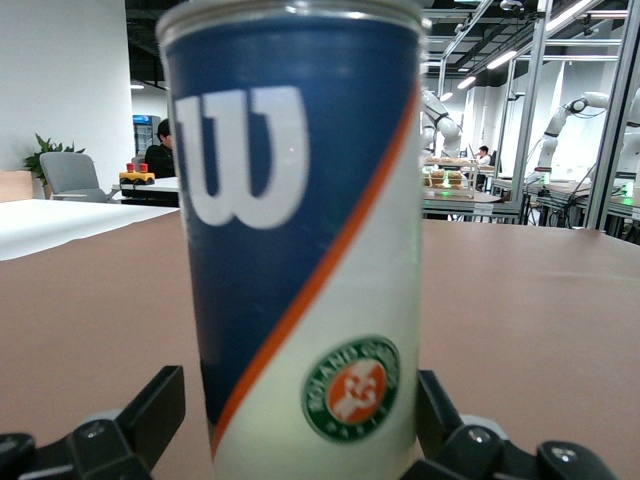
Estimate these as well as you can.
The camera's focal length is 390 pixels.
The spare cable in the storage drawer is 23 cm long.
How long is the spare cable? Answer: The spare cable is 23 cm long.
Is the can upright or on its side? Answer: The can is upright.
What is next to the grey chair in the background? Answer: A green leafy plant is next to the grey chair.
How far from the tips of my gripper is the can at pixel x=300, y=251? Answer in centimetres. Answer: 9.4 cm.
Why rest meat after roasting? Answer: Resting helps the meat keep its juices when it is cut.
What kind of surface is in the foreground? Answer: It is a flat, plain brown tabletop.
